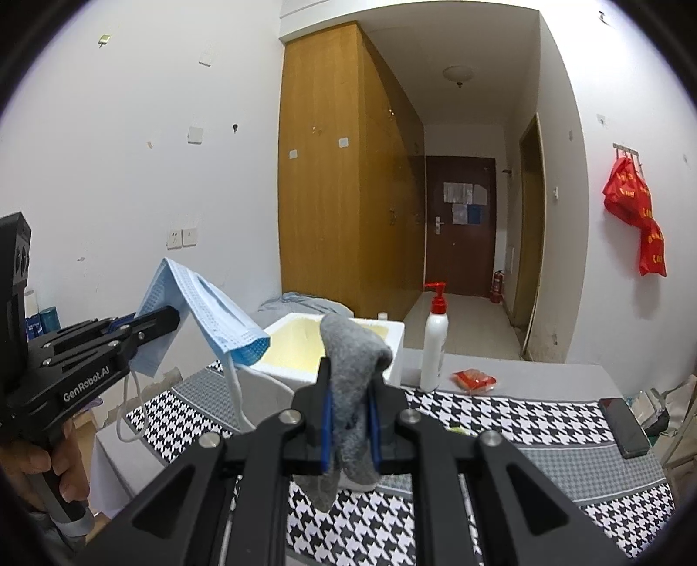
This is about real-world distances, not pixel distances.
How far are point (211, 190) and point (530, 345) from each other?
243.3cm

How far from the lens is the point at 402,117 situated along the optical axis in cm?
218.8

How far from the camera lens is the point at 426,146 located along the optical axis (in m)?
3.347

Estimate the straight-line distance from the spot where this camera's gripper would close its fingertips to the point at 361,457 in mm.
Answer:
47

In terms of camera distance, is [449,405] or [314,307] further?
[314,307]

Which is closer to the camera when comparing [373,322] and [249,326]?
[249,326]

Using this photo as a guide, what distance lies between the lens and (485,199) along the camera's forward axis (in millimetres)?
3212

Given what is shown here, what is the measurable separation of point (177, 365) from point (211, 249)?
2.012ft

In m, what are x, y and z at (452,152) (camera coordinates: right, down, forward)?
(1.485, -2.069, 3.214)

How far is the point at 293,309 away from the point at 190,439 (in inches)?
50.36

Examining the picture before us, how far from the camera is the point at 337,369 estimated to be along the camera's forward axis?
0.091 m

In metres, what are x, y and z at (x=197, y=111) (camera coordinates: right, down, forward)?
(-0.761, -0.932, 0.936)

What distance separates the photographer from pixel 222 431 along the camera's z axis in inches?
13.65

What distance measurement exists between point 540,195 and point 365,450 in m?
2.860

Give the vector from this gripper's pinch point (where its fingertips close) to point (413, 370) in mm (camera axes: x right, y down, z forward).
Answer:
(133, 117, 402)

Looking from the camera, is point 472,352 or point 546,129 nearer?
point 546,129

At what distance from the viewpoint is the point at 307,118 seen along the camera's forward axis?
1.412m

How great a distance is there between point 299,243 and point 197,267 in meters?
0.693

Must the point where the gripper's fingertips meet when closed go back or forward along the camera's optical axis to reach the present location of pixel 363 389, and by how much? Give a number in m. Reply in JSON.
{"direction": "back", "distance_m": 0.040}

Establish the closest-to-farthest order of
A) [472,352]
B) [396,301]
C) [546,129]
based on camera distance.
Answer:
[546,129] < [472,352] < [396,301]

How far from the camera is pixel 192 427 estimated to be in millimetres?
343

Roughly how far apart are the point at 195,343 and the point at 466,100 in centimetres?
346.9

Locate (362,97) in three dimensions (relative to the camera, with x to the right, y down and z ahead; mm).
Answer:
(83, -1219, 1303)

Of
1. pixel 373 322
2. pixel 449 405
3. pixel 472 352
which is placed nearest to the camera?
pixel 373 322

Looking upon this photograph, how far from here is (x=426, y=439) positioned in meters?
0.063

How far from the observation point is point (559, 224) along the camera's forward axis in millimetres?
1262

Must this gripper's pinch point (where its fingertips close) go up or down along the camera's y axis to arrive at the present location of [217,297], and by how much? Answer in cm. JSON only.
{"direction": "up", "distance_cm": 3.6}
